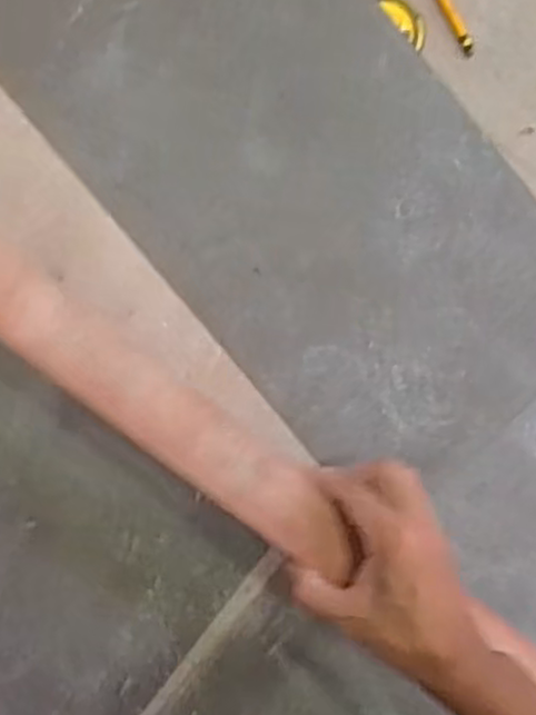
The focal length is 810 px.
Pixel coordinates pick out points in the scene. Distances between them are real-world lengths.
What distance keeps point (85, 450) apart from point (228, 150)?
0.249m

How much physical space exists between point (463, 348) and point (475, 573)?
175mm

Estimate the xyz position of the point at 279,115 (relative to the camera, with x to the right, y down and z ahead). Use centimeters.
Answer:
(0.9, -18.5, 60.7)

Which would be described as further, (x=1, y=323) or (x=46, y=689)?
(x=46, y=689)

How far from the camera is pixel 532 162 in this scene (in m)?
0.667

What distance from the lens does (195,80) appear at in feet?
1.963

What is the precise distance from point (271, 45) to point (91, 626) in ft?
1.480

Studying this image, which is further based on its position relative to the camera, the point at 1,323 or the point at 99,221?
the point at 99,221

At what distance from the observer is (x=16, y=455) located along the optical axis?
585 mm

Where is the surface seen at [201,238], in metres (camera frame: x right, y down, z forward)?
(-0.051, -0.091, 0.610)

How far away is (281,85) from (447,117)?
12.8 cm

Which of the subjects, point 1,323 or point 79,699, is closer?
point 1,323

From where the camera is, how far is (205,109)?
60.2 centimetres

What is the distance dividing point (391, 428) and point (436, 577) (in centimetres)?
13.7

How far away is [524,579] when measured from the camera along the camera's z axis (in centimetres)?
65.5

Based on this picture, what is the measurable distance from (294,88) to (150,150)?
119 mm

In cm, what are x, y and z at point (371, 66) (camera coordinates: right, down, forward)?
(7.9, -22.1, 60.3)

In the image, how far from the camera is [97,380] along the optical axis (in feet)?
1.764

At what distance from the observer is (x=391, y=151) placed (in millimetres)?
612

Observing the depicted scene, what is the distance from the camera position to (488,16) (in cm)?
65.4

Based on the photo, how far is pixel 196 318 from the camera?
0.614 m
